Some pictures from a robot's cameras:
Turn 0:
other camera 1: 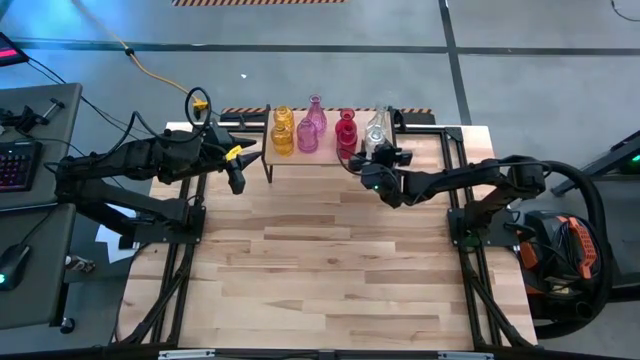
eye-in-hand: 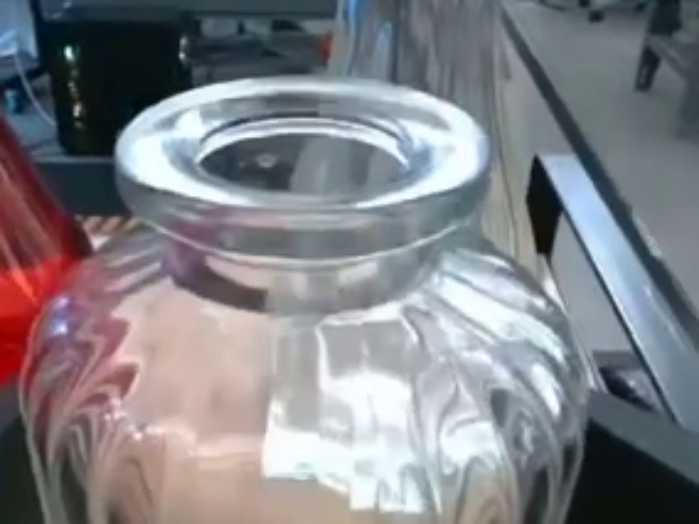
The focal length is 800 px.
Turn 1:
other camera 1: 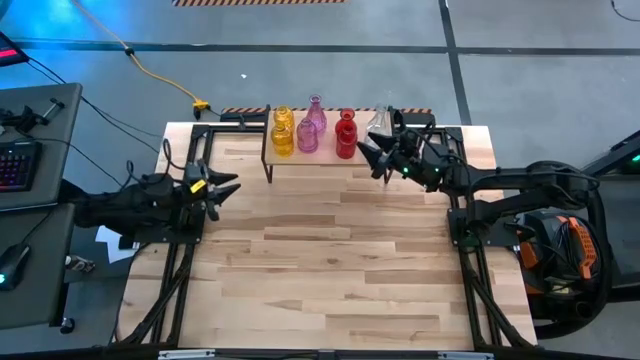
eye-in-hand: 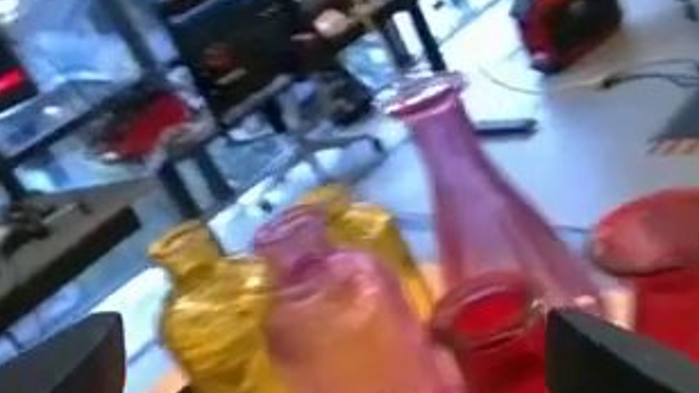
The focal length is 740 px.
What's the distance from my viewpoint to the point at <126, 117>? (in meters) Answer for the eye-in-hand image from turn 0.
about 2.74 m
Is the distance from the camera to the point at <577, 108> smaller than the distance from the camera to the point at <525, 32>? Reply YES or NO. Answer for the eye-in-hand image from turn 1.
YES
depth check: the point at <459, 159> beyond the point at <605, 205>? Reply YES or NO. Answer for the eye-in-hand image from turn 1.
NO
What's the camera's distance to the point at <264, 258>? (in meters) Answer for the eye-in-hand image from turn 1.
about 0.29 m
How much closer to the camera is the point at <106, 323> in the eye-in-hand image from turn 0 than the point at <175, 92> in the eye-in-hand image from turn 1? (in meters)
2.70 m
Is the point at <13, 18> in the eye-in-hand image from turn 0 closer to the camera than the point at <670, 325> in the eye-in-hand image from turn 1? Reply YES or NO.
NO
